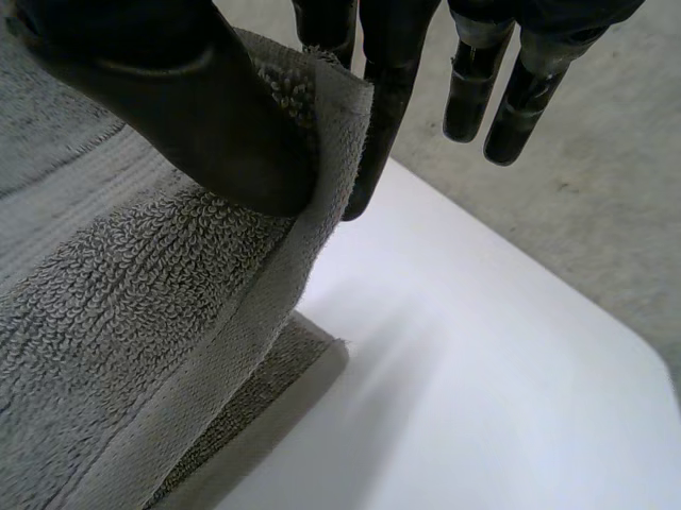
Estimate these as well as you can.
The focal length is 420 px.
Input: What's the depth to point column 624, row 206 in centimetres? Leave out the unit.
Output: 53.6
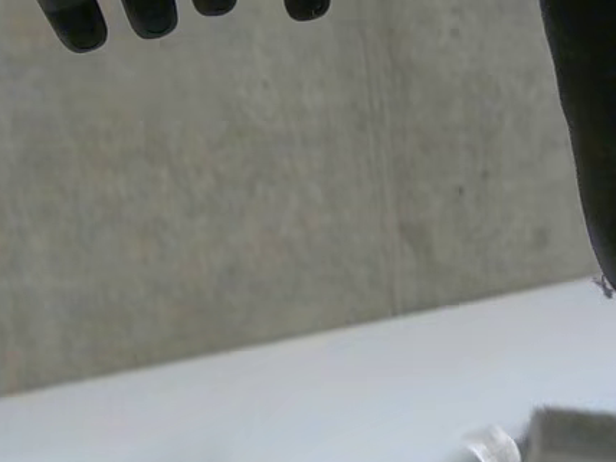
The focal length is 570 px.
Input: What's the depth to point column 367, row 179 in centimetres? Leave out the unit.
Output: 70.3
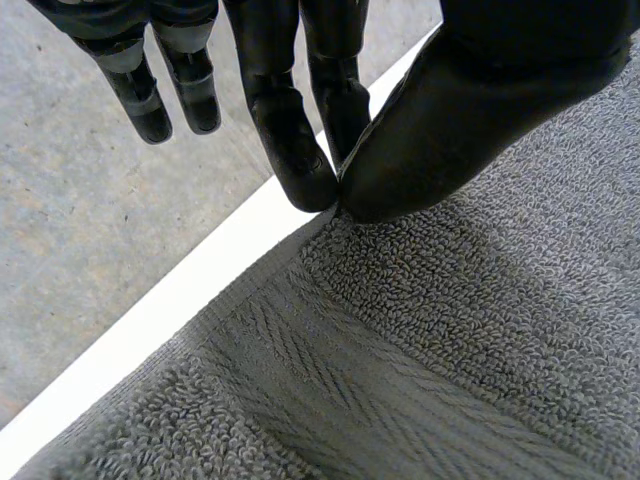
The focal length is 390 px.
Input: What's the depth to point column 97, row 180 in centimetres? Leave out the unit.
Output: 52.7
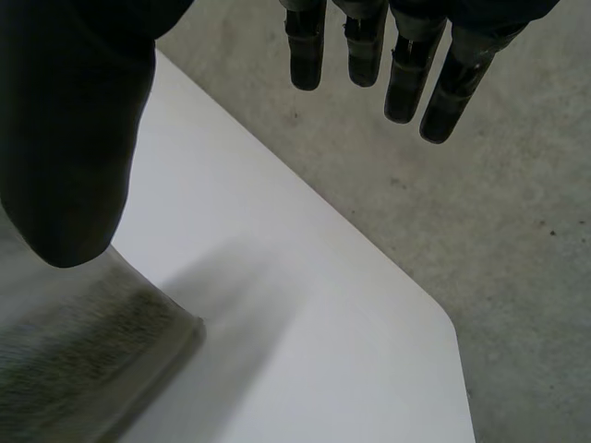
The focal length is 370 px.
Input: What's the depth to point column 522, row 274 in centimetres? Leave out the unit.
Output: 58.6
